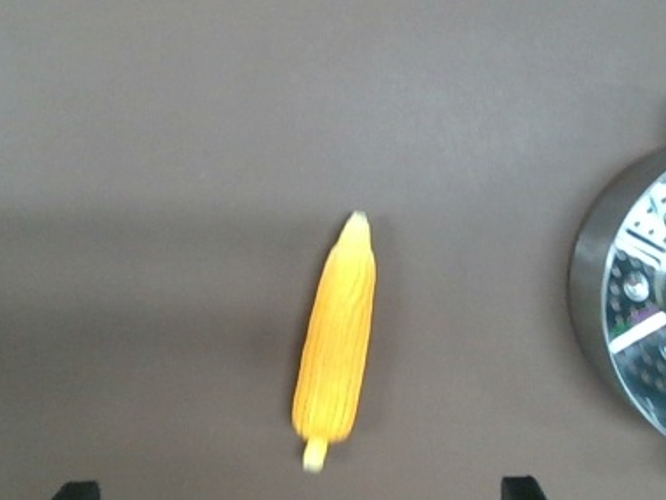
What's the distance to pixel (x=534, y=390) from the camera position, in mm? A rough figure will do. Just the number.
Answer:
547
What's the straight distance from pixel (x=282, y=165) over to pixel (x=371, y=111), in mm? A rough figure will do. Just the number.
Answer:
82
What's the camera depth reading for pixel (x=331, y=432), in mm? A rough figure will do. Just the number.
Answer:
520
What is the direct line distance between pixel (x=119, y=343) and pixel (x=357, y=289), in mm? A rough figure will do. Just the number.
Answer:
206
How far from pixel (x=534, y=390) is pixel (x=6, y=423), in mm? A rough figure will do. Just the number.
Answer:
439
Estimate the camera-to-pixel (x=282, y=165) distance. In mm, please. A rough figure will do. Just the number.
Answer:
537
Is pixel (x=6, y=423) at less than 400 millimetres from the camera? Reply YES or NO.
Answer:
NO
